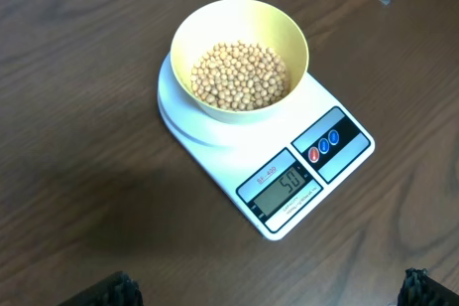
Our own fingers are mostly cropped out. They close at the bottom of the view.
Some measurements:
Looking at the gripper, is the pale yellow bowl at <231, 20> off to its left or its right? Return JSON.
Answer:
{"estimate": "left"}
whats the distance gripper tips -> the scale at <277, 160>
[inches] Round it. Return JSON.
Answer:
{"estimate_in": 9}
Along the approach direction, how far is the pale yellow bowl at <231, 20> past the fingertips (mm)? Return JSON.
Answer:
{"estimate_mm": 278}
